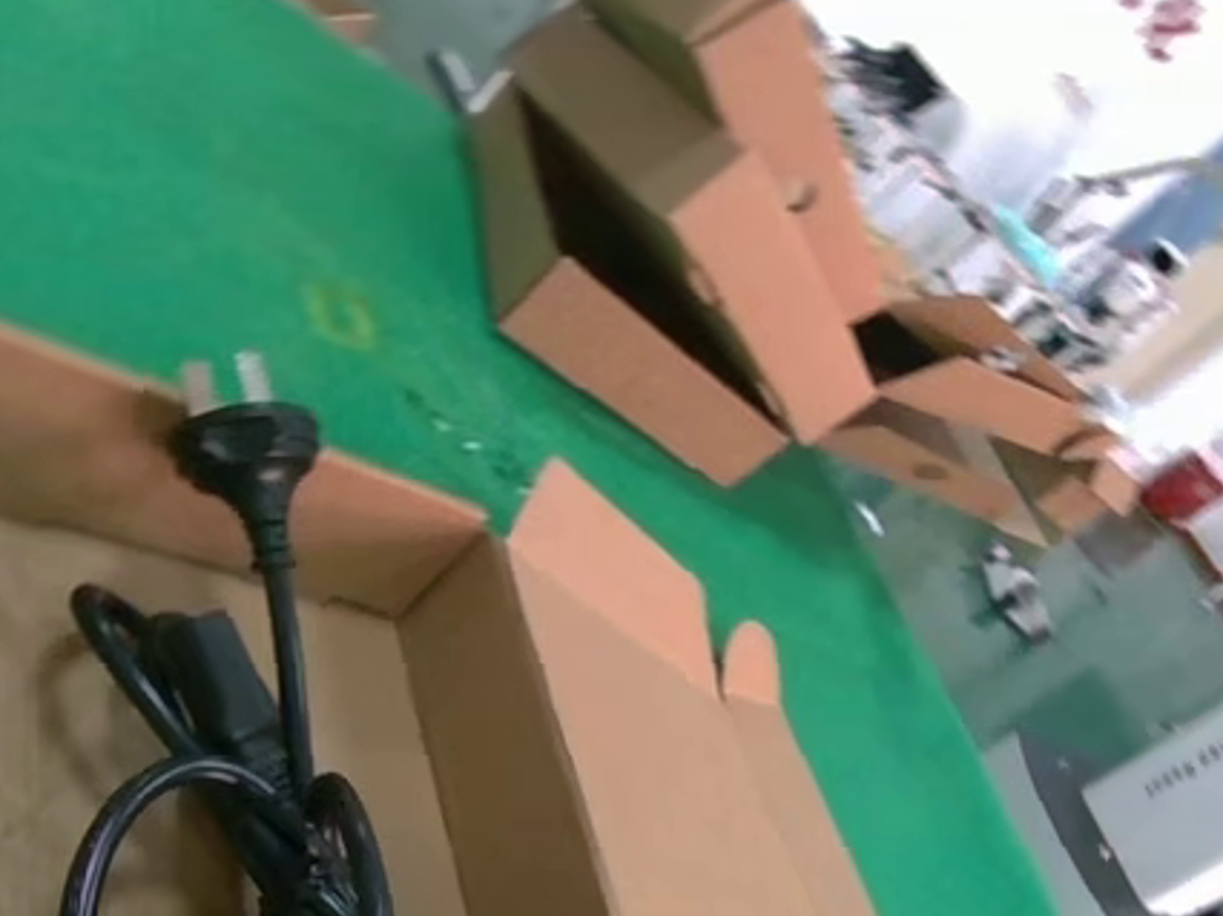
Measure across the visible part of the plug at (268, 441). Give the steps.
Physical size ≈ 3.3 cm
Edges: (204, 493), (305, 412)
Size in pixels = √((305 − 204)² + (493 − 412)²) = 129 px
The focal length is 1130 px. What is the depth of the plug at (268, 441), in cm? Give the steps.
Depth = focal length × physical size / size in pixels = 1130 × 3.3 / 129 = 28.9 cm
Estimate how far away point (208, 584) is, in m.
0.335
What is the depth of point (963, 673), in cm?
335.1
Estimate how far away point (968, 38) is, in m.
4.892
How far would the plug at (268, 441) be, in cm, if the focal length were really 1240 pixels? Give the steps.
Depth = focal length × physical size / size in pixels = 1240 × 3.3 / 129 = 31.7 cm
